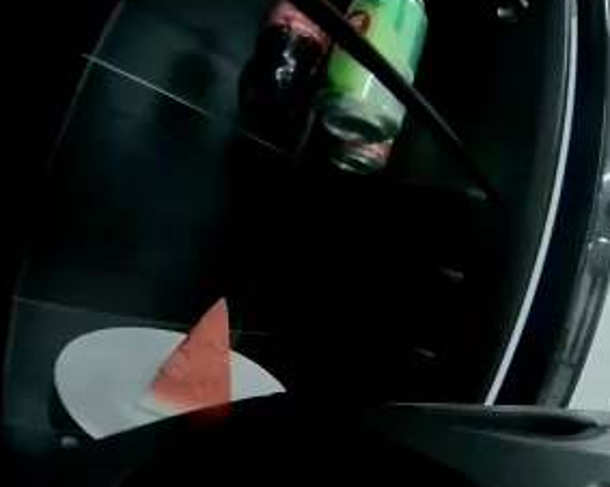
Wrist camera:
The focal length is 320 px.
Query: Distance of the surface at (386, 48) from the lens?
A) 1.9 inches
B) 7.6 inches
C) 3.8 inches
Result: B
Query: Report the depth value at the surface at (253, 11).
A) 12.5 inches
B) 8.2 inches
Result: A
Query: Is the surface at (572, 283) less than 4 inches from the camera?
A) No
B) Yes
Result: A
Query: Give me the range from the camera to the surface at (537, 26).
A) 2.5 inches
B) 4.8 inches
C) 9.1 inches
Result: C
